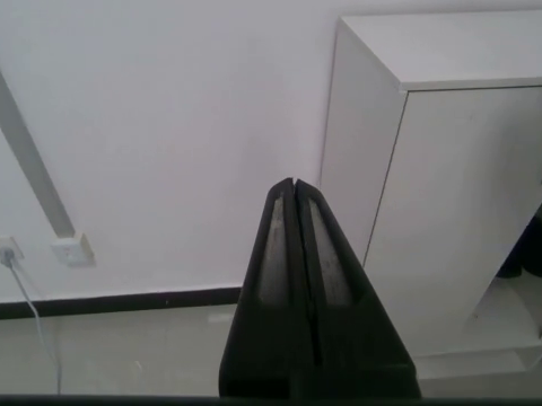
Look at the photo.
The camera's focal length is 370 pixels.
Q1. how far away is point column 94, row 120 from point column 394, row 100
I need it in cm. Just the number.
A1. 48.6

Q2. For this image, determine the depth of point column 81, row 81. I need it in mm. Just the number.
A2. 575

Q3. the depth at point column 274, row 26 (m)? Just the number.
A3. 0.557

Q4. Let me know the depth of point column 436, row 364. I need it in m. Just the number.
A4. 0.869

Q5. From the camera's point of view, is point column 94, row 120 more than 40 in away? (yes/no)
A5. no

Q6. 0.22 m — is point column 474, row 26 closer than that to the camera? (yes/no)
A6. no

